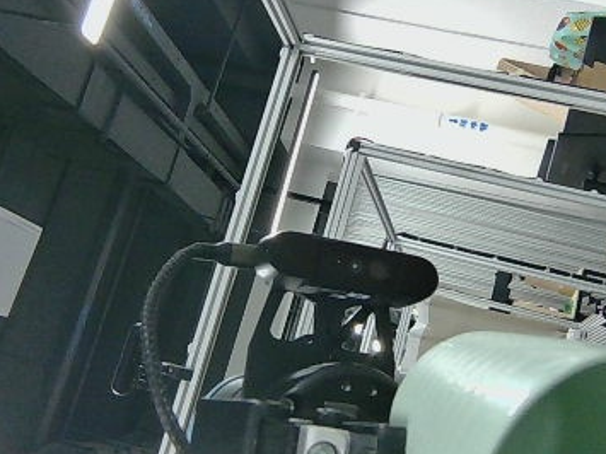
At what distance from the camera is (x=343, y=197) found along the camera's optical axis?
6.887ft

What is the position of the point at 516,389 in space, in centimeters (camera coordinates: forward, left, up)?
(16.2, -4.4, -3.4)

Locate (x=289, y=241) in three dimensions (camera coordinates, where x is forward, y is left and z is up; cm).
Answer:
(36.0, 0.6, -0.7)

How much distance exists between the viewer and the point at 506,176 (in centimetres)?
205.0

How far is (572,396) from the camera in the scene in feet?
0.705

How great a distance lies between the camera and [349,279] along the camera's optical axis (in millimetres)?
363

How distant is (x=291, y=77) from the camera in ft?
4.811

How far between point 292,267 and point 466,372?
173 mm

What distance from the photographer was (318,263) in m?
0.361

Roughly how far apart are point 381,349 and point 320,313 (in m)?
0.036

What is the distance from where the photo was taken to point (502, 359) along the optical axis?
18.5 centimetres

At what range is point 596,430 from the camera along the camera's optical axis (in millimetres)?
208

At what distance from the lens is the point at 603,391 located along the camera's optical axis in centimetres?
19.7

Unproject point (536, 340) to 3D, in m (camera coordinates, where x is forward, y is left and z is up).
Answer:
(0.194, -0.058, -0.028)
